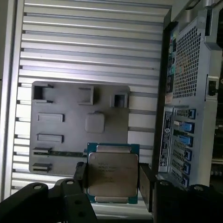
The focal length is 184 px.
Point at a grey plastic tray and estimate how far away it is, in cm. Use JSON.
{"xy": [75, 126], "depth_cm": 41.0}
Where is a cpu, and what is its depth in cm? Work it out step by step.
Location: (112, 173)
Edges: (111, 202), (113, 144)
Span in the image = √((113 - 111)² + (202 - 144)²) = 58 px
Actual span ≈ 5.1 cm
Depth = focal length · actual span / span in the image = 184 · 5.1 / 58 = 16.2 cm
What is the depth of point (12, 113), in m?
0.418
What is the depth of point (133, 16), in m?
0.406
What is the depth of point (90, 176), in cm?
15.8
